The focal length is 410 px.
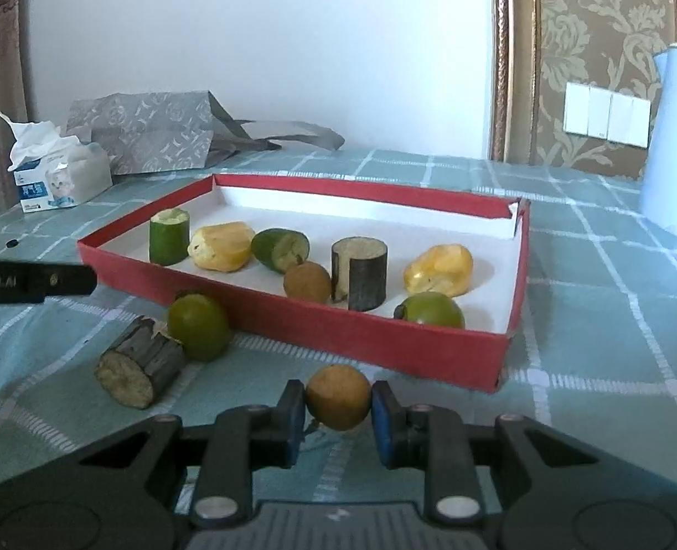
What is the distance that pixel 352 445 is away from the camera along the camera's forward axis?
0.539 ft

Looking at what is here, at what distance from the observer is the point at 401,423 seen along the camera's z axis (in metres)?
0.098

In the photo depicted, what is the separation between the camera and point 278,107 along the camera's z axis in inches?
31.95

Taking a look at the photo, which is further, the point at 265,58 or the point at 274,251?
the point at 265,58

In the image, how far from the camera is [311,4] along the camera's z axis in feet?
2.277

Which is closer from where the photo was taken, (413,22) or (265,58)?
(413,22)

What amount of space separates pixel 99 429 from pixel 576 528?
0.199 m

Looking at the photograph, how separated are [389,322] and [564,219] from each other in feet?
1.019

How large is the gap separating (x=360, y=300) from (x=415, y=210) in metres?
0.141

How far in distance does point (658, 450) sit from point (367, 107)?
0.762 m

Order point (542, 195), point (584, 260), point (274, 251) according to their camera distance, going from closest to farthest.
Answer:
point (274, 251) → point (584, 260) → point (542, 195)

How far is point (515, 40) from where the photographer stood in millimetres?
560

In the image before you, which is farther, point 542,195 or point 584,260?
point 542,195

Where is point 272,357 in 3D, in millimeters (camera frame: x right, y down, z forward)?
(-35, 44, 217)

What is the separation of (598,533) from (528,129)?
71.1 cm

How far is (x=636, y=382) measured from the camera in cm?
18.2

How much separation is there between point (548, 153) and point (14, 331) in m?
0.778

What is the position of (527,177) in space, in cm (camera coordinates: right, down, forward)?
(26.6, -13.9, 53.1)

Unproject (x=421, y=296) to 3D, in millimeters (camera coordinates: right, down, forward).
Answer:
(41, 11, 204)

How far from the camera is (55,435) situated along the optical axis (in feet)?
0.526

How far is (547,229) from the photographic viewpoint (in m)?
0.366

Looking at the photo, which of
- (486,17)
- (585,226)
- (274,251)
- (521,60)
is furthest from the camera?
(486,17)

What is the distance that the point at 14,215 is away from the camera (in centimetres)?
49.4
